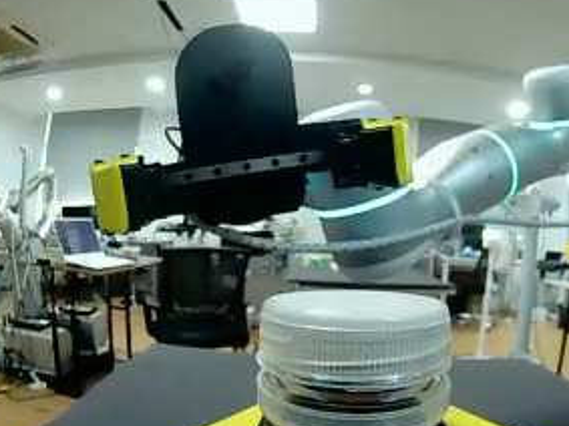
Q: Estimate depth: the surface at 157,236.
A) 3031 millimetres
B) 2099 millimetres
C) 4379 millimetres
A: C
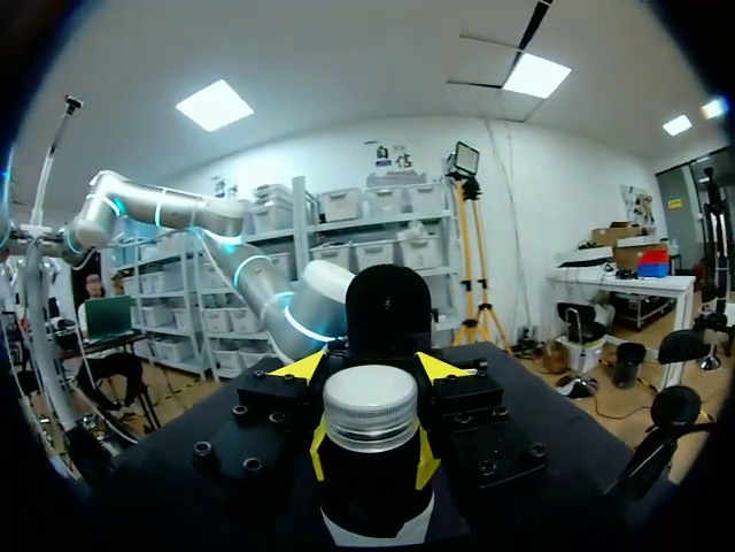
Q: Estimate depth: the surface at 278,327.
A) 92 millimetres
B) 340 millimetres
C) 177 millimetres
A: B
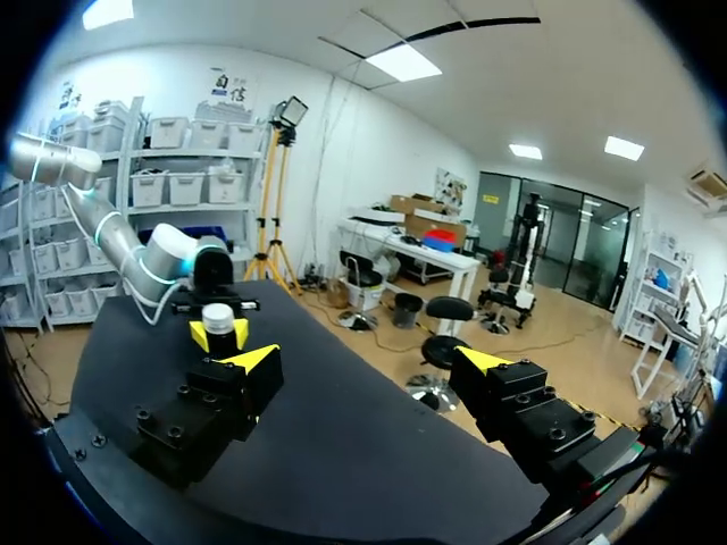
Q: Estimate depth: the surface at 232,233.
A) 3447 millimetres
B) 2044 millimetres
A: B
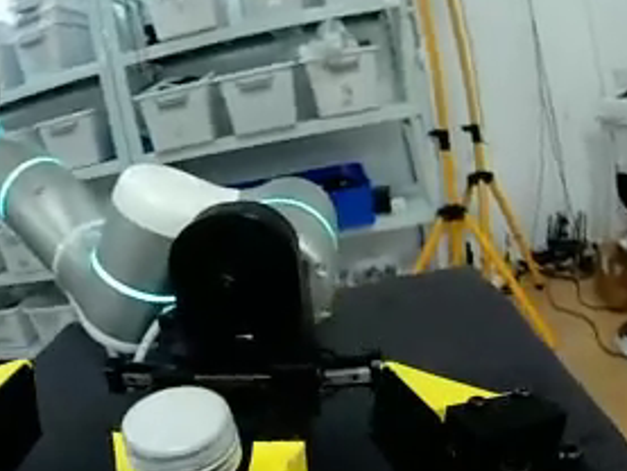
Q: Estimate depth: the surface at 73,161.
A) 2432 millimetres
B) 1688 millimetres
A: B
